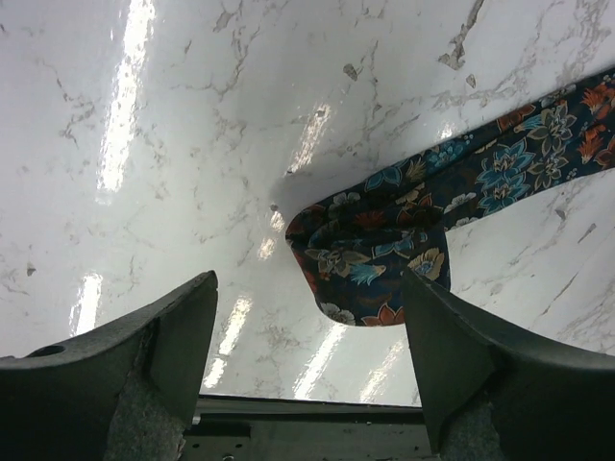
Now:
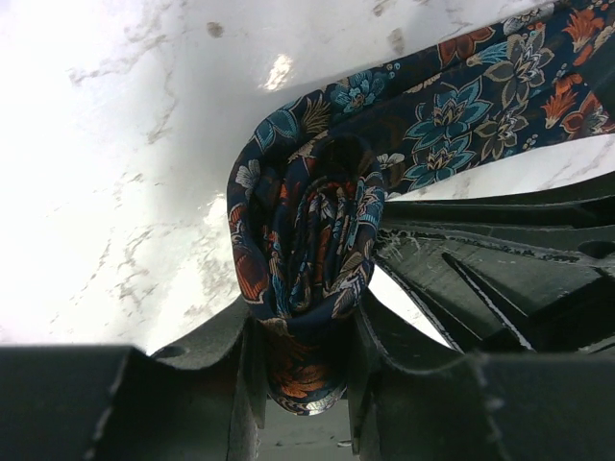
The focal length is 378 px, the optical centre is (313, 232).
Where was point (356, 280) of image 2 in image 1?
moved
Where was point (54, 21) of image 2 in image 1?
[195, 217]
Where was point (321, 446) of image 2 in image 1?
out of view
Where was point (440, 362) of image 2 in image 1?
on the gripper
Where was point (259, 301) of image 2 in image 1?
on the gripper
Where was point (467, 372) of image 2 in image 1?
on the gripper
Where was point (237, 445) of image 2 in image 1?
on the gripper
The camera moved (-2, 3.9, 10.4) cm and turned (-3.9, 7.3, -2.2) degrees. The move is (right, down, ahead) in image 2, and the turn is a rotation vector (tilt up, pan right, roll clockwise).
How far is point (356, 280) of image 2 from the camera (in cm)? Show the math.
In image 1: it moved, so can't triangulate
Depth by eye ≈ 10.8 cm
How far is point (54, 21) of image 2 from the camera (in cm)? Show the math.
In image 1: (195, 217)
Lens distortion: small
With the camera's turn undone = (195, 217) rotated by (3.9, -7.3, 2.2) degrees = (140, 184)
Shift in y = 184 - 21 = 163 px
Pixels from centre = 184 - 232 = -48 px
Depth = (focal length × move down - pixels from centre × move ahead) / shift = (378 × 3.9 - (-48) × 10.4) / 163 = (1474.2 - (-499.2)) / 163 = 1973.4 / 163 = 12.1 cm
